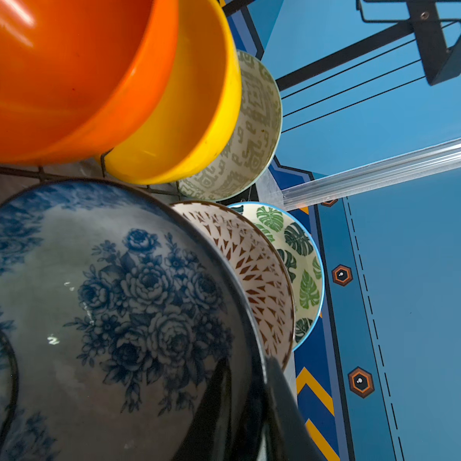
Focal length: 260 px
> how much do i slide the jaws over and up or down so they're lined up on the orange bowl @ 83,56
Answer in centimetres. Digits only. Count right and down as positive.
[-7.9, -10.0]
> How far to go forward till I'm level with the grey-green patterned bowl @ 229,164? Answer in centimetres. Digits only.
19.6
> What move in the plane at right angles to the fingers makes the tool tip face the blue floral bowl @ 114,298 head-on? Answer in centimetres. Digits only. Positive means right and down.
[-6.2, -0.7]
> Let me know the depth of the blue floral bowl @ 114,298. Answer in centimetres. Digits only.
11.8
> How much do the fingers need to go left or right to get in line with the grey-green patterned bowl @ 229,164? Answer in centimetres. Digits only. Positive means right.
-2.1
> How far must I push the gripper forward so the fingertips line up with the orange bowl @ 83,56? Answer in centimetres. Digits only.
7.8
